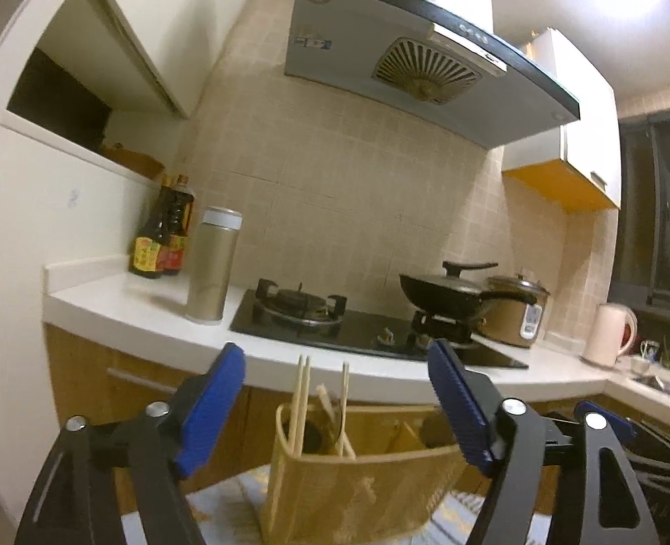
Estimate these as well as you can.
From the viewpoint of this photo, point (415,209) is 1091 millimeters away.
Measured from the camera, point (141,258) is 675 millimeters away.
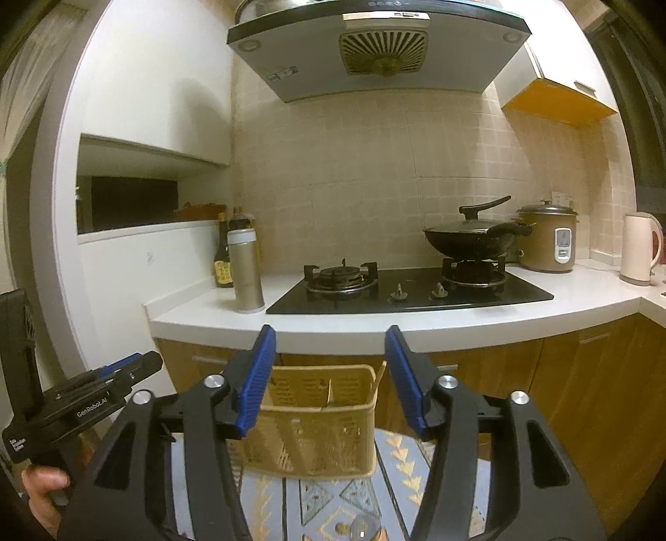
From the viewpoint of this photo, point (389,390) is 489 millimeters away.
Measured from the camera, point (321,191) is 1004 millimeters away.
